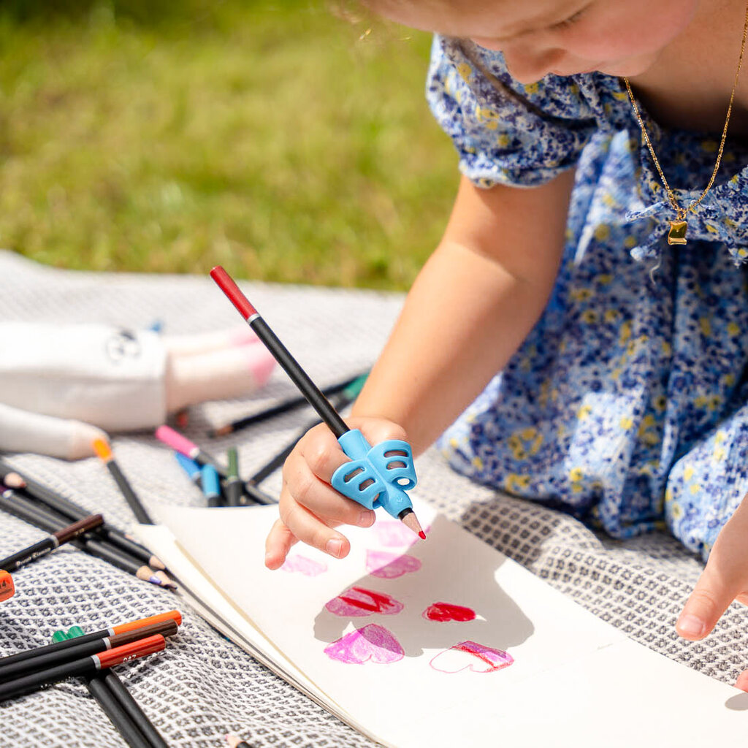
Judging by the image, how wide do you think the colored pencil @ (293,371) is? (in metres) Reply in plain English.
Close to 0.007 m.
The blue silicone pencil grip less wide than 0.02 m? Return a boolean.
False
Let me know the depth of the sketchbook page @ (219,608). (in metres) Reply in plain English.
0.709 m or so.
